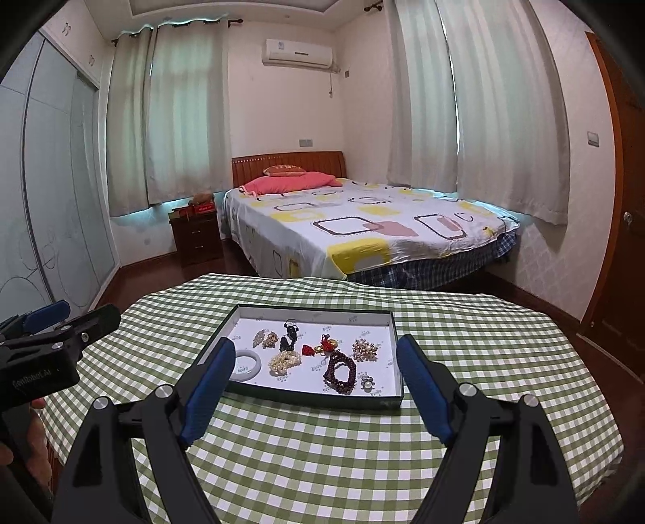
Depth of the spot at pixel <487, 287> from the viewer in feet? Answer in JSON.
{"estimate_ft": 4.6}

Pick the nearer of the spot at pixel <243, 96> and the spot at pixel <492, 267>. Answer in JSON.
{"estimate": "spot at pixel <492, 267>"}

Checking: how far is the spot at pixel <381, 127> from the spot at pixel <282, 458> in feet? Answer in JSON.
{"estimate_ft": 8.7}

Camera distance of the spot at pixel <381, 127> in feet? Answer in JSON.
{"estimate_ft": 6.9}

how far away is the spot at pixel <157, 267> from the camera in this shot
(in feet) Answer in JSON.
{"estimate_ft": 7.1}

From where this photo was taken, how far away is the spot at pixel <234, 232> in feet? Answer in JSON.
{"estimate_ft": 6.7}

